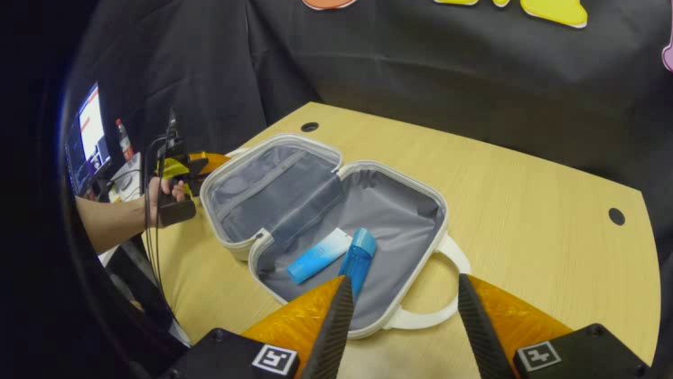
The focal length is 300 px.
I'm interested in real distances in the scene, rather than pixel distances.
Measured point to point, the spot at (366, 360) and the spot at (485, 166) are 48.9 centimeters apart.
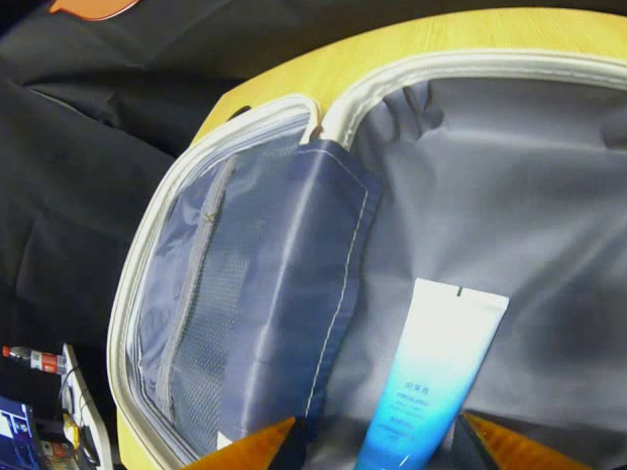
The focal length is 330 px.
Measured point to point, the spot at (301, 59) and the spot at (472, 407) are 52.4 centimeters apart.
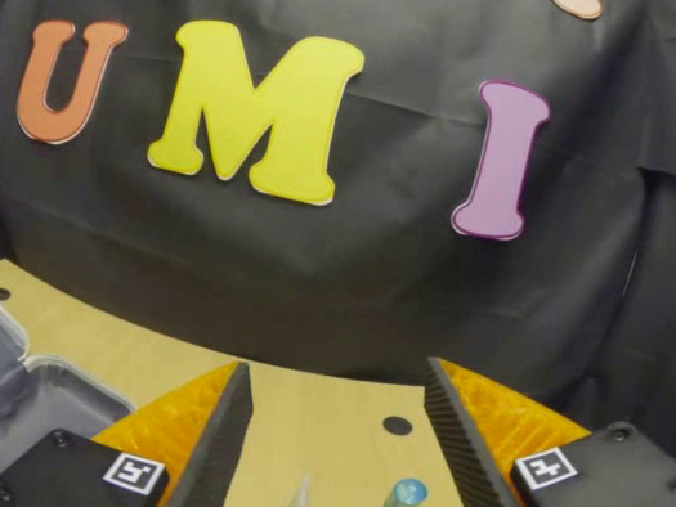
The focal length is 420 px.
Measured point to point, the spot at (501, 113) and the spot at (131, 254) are 75.4 centimeters apart.
